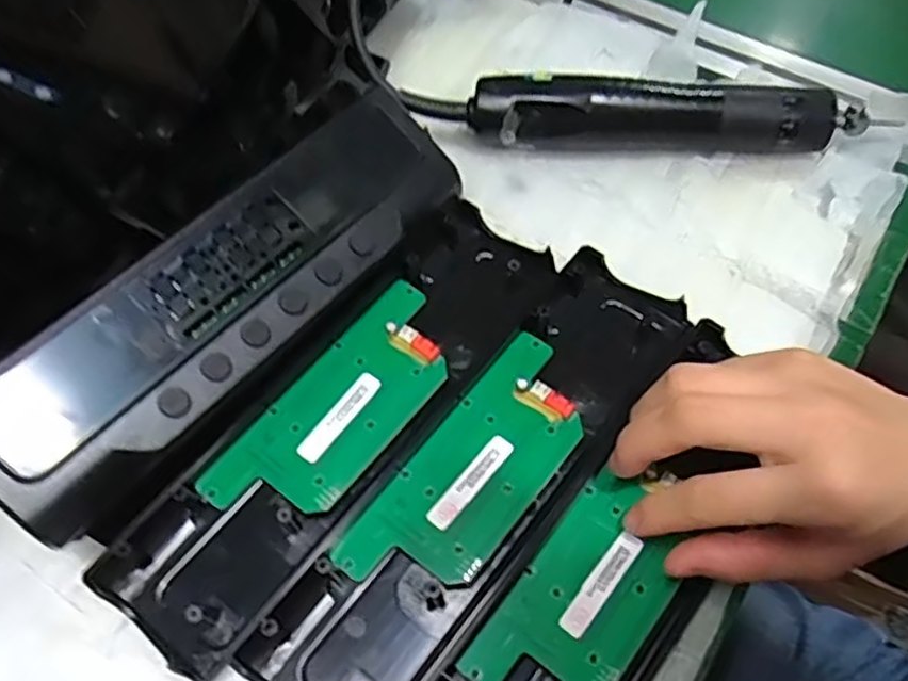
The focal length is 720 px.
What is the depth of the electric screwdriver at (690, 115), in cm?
39.8
